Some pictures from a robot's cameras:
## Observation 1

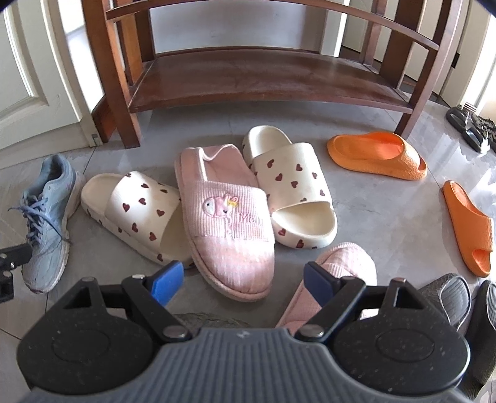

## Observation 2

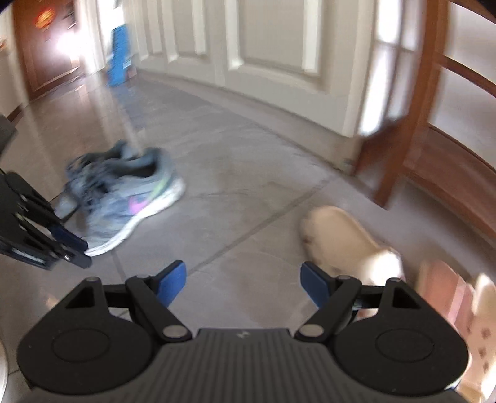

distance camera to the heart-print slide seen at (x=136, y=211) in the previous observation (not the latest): 10.2 inches
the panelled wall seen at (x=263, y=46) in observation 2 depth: 16.2 inches
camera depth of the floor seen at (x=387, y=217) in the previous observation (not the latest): 14.6 inches
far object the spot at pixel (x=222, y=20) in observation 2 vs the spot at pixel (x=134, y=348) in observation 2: The spot at pixel (x=222, y=20) in observation 2
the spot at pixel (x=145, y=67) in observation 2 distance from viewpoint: 38.8 inches
